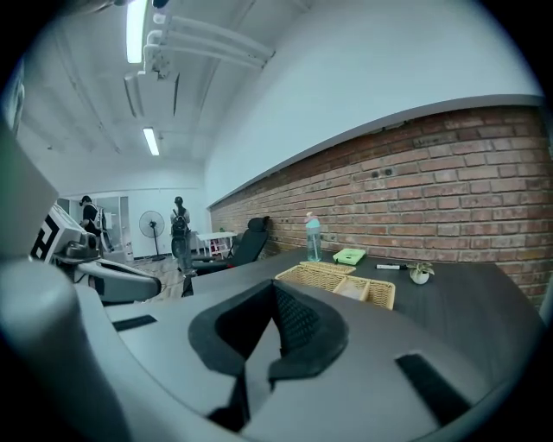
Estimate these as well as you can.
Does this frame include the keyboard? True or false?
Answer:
False.
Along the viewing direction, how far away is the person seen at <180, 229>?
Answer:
Around 234.4 centimeters.
